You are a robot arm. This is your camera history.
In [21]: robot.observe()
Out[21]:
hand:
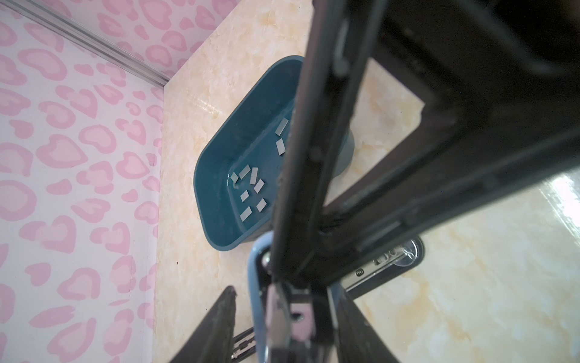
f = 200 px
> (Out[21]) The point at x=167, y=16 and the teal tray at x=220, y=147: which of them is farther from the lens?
the point at x=167, y=16
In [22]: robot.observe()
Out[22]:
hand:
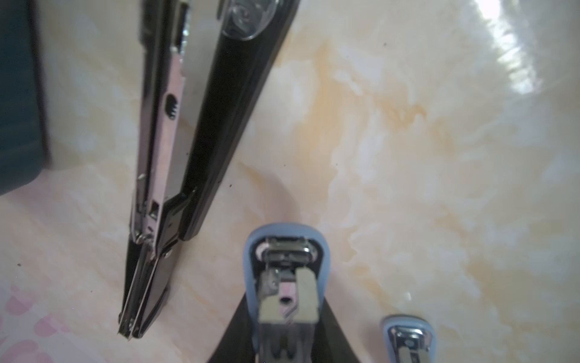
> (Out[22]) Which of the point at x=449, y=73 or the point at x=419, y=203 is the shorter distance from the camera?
the point at x=449, y=73
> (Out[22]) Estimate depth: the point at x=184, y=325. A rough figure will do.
0.21 meters
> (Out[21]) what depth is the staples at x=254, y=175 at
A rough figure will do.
0.34 meters
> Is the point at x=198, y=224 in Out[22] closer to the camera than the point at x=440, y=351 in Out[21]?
yes
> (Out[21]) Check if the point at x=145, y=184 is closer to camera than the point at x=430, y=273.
no
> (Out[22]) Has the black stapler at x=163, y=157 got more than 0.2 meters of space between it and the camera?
no
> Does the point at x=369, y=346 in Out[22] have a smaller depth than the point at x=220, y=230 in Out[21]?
yes
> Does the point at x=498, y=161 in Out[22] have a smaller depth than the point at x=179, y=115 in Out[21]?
yes
